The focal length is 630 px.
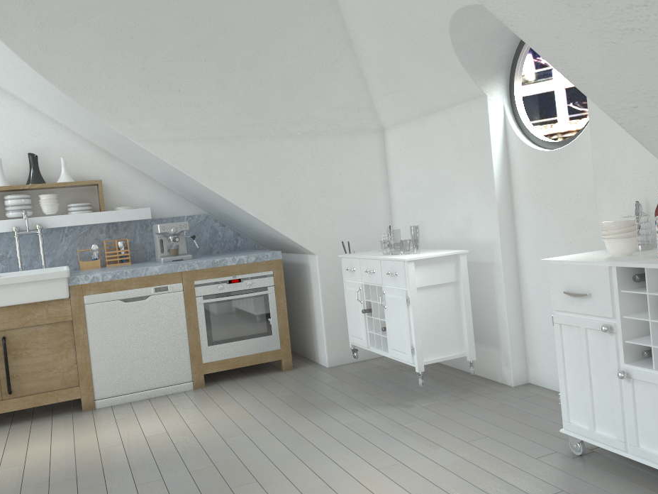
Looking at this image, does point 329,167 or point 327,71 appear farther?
point 329,167

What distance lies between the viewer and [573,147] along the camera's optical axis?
11.6 feet

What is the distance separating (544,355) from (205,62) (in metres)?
2.91

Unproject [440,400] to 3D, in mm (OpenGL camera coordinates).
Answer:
(694, -953, -3936)

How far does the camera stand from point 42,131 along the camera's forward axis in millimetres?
5212

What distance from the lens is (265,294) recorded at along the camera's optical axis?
5.01 m

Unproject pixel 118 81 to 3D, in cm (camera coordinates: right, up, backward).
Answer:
(-140, 110, -415)

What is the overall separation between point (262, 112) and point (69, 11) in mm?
1532

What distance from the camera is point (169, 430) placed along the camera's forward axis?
3883mm

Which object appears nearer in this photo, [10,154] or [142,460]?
[142,460]

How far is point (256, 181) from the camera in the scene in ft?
15.8

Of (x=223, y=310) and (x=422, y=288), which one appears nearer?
(x=422, y=288)

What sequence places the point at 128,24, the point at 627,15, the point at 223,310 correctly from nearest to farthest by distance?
the point at 627,15 < the point at 128,24 < the point at 223,310

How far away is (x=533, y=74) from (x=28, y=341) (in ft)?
127

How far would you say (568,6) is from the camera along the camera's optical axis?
1201 millimetres

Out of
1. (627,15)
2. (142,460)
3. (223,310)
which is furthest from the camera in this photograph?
(223,310)

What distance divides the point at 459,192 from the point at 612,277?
1.86 metres

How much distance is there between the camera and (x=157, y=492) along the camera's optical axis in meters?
2.98

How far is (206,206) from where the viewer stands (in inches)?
215

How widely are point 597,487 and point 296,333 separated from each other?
3.37 m

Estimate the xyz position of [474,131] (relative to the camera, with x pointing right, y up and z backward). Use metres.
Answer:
(0.96, 0.76, -4.13)

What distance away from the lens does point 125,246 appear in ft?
17.9

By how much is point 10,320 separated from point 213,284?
141cm
